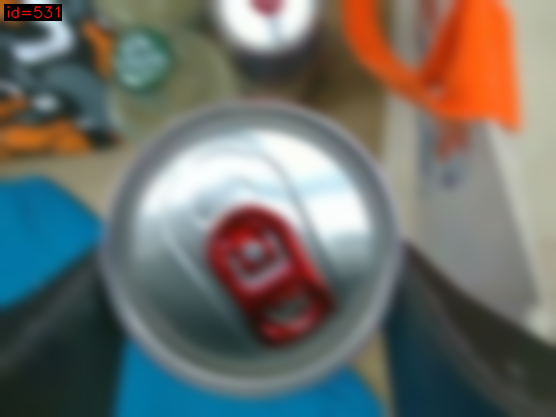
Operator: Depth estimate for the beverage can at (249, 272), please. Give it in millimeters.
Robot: Close to 124 millimeters.
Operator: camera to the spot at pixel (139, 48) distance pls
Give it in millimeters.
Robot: The depth is 284 millimeters.
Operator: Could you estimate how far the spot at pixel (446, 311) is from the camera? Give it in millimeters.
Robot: Around 102 millimeters.
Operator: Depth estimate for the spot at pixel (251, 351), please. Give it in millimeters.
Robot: Roughly 124 millimeters.
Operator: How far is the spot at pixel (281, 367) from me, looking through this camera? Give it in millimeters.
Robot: Estimated at 123 millimeters.
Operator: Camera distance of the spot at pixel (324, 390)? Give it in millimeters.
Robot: It's 418 millimeters away.
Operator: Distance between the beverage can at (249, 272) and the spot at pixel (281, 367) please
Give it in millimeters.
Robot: Roughly 17 millimeters in a straight line.
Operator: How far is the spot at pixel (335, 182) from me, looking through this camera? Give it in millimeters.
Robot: Somewhere near 125 millimeters.
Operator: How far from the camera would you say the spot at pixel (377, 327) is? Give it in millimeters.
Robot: I'd estimate 123 millimeters.
